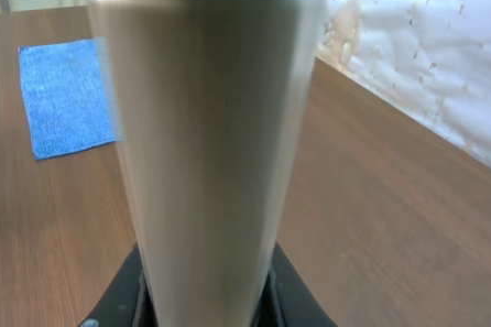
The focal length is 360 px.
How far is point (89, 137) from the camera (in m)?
0.432
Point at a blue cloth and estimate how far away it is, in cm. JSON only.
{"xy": [59, 67], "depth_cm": 56.5}
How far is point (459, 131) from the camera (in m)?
0.465
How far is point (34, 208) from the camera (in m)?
0.345
